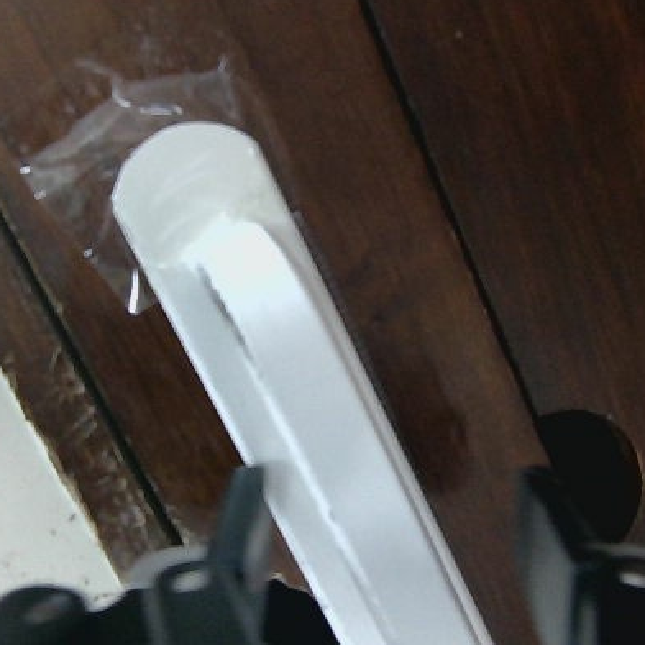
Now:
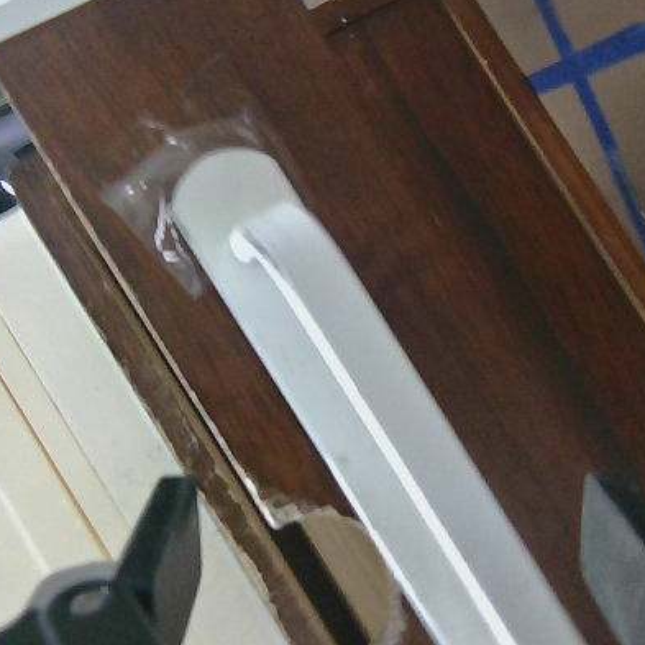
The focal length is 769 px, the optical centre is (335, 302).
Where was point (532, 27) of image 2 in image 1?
out of view
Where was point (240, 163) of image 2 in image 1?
moved
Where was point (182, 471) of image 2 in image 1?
[111, 567]
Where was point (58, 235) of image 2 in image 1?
out of view
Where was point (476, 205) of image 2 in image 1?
out of view
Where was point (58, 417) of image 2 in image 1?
out of view
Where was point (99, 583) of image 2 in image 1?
on the gripper
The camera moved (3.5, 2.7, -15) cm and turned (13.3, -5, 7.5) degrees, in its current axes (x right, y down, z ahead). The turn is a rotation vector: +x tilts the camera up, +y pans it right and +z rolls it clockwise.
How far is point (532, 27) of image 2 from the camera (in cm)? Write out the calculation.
In image 1: out of view, so can't triangulate
Estimated depth ≈ 30.5 cm
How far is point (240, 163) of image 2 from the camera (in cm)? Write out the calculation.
In image 1: it moved, so can't triangulate
Estimated depth ≈ 18.9 cm
